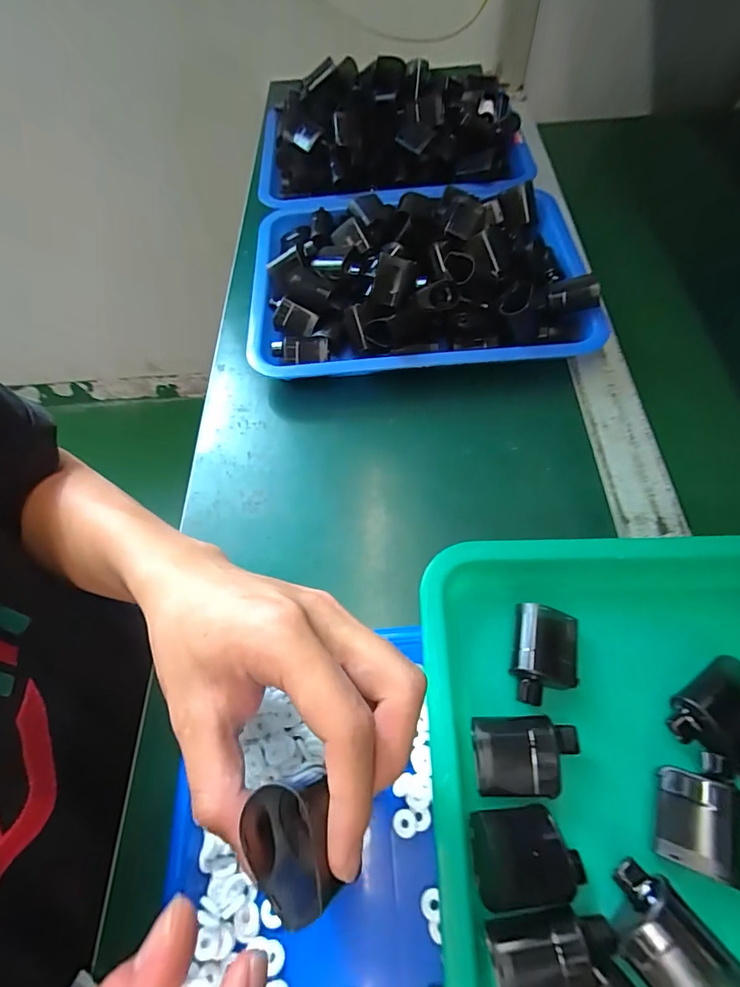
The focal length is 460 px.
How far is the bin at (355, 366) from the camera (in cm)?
47.1
